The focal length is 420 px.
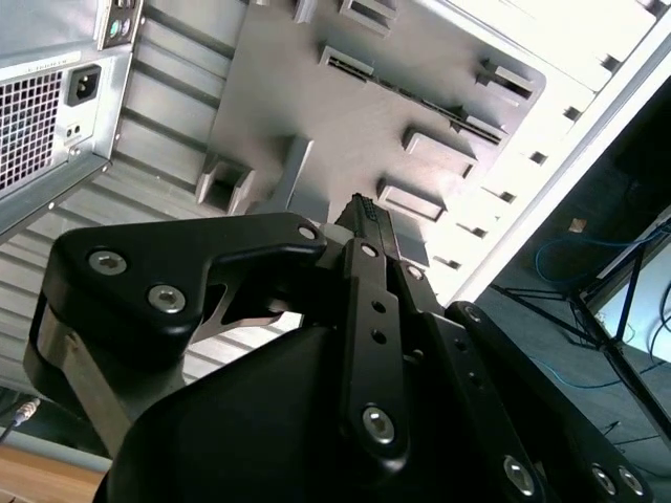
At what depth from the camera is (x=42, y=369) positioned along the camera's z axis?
0.283ft

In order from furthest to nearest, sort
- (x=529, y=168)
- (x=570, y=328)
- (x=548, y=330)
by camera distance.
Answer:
(x=548, y=330) > (x=570, y=328) > (x=529, y=168)

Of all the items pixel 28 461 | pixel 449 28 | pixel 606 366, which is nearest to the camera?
pixel 449 28

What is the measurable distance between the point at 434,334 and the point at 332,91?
0.26 metres

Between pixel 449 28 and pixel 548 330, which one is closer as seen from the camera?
pixel 449 28

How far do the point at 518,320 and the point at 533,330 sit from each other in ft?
0.27

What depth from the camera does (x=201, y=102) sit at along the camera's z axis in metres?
0.33

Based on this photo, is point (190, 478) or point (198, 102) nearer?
point (190, 478)

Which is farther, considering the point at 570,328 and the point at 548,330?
the point at 548,330

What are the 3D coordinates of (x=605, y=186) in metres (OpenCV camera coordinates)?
(0.785, -0.180, 1.190)

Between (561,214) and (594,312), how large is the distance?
323 millimetres

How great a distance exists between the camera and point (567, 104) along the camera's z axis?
1.029 ft

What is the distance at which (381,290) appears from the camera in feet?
0.34

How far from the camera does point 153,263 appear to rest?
3.21 inches

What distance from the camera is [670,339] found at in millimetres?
1342

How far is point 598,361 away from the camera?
1.59 metres

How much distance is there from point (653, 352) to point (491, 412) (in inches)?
66.85

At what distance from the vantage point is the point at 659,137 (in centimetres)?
111.0

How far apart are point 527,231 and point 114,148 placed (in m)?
0.36

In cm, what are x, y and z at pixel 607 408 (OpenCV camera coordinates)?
(116.1, 68.0, 174.4)

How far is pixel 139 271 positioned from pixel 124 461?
0.114 feet

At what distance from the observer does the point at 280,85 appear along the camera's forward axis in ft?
1.01

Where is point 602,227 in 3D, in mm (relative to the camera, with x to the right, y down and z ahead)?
(825, -62, 1267)
